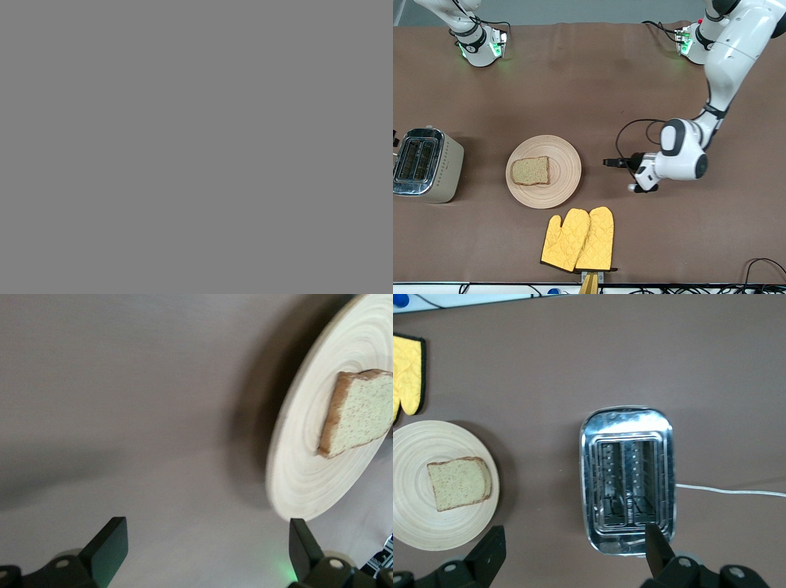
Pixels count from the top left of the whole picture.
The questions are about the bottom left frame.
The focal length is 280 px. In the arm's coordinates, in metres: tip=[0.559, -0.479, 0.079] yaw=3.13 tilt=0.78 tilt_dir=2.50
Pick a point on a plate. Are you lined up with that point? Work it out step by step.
Plate: at (351, 342)
Spot straight below the gripper: (145, 466)
Gap right in the image ~ 0.249 m
Gap up in the image ~ 0.066 m
Image right, in the arm's axes = (cos(yaw), sin(yaw)) = (cos(3.13), sin(3.13)) = (-1.000, 0.012)
Image up, in the arm's axes = (-sin(yaw), cos(yaw)) = (-0.012, -1.000)
Move = gap right * image right + gap up * image up = 0.249 * (-1.000, 0.012) + 0.066 * (-0.012, -1.000) = (-0.250, -0.063) m
New position = tip + move = (0.559, -0.479) + (-0.250, -0.063) = (0.309, -0.542) m
Length of the move = sqrt((-0.250)**2 + (-0.063)**2) = 0.258 m
Lined up (within 0.02 m)? 0.258 >= 0.02, so no
